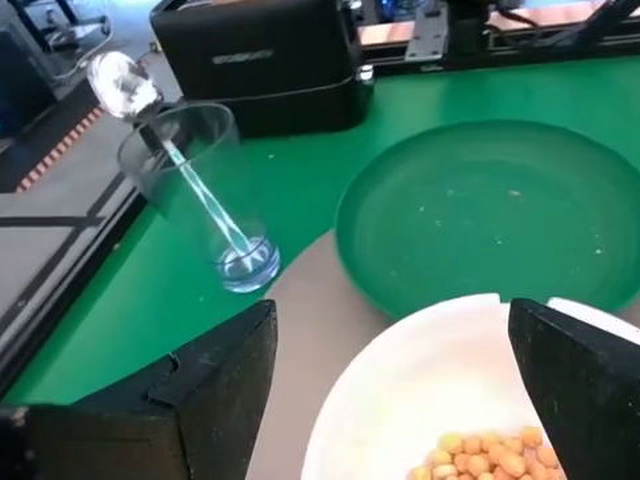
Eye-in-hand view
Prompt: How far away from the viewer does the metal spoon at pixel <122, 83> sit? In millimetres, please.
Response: 339

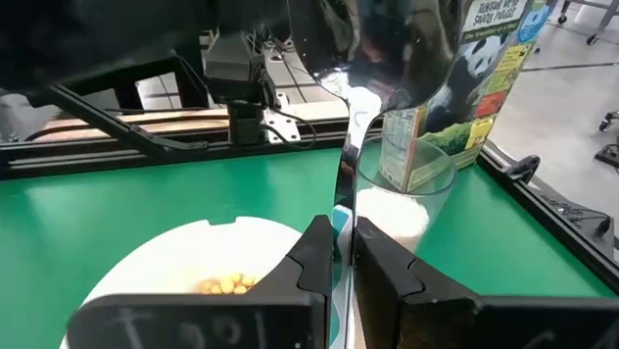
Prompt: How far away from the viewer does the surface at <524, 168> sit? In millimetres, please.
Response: 477

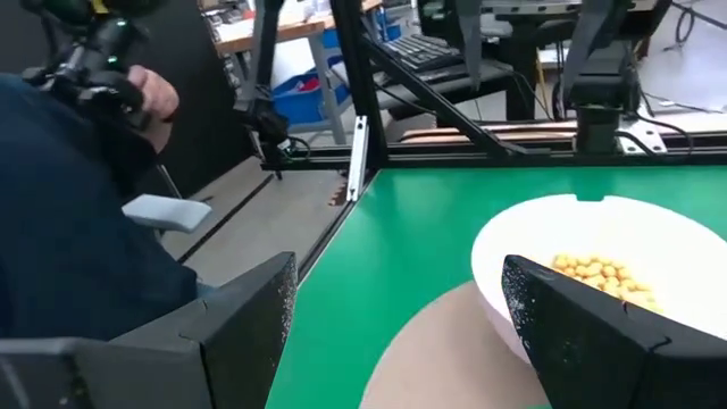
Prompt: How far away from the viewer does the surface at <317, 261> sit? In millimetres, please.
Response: 508

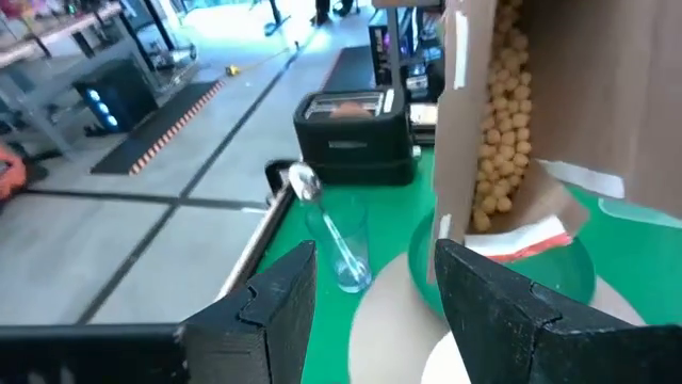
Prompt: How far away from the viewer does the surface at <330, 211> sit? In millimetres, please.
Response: 517

